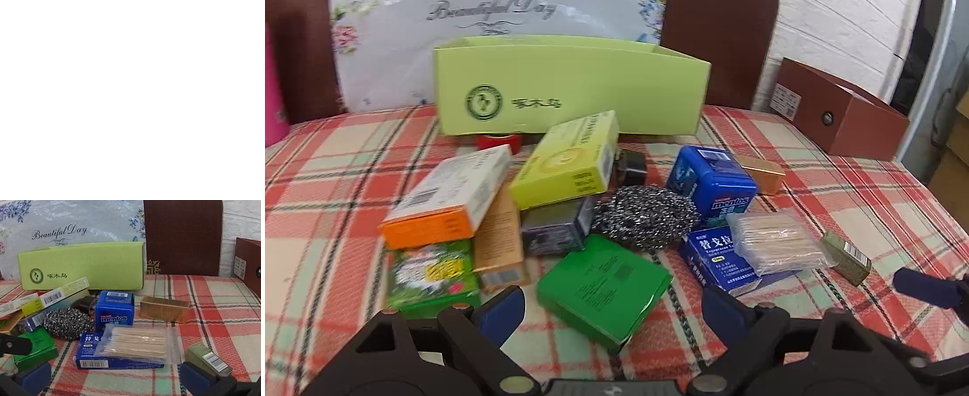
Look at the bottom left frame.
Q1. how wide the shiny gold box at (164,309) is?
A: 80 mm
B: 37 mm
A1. B

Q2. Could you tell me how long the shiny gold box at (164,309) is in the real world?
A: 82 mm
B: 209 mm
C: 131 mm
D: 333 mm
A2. A

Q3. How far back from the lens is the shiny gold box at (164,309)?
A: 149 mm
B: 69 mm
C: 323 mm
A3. C

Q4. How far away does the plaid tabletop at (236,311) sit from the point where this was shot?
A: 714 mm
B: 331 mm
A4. B

